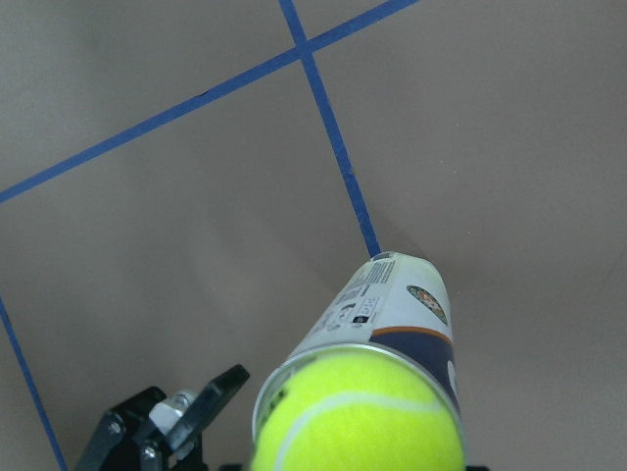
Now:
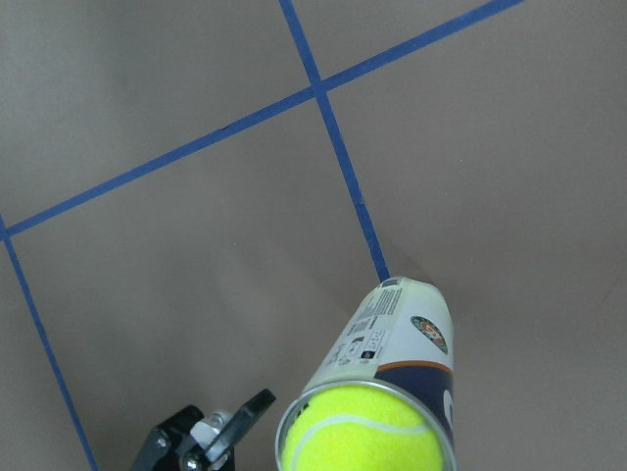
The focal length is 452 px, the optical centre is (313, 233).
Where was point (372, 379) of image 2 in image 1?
[367, 342]
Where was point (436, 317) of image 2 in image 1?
[433, 289]
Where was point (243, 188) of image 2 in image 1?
[223, 160]
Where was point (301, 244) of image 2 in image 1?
[285, 219]
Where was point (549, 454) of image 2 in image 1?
[551, 441]
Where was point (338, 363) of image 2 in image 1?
[326, 329]
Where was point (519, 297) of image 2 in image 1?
[520, 272]
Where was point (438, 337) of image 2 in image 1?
[437, 307]
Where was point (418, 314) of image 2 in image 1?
[414, 284]
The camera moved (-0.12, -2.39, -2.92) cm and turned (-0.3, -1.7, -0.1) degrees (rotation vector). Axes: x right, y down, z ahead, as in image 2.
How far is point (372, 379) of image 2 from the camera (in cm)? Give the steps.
Match in image 1: (367, 342)
Lens distortion: small
Without the rotation = (367, 342) rotated by (0.3, 1.7, 0.1) degrees = (380, 340)
Parallax in y = 340 - 379 = -39 px
Pixels from centre = 340 - 233 = 107 px
Depth = (focal length * move down - pixels from centre * move ahead) / parallax = (452 * (-2.39) - 107 * (-2.92)) / (-39) = (-1080.28 - (-312.44)) / (-39) = -767.84 / (-39) = 19.7 cm
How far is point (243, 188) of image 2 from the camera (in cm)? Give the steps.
Match in image 1: (223, 160)
Lens distortion: small
Without the rotation = (223, 160) rotated by (0.3, 1.7, 0.1) degrees = (237, 158)
Parallax in y = 158 - 188 = -30 px
Pixels from centre = 158 - 233 = -75 px
Depth = (focal length * move down - pixels from centre * move ahead) / parallax = (452 * (-2.39) - (-75) * (-2.92)) / (-30) = (-1080.28 - 219) / (-30) = -1299.28 / (-30) = 43.3 cm
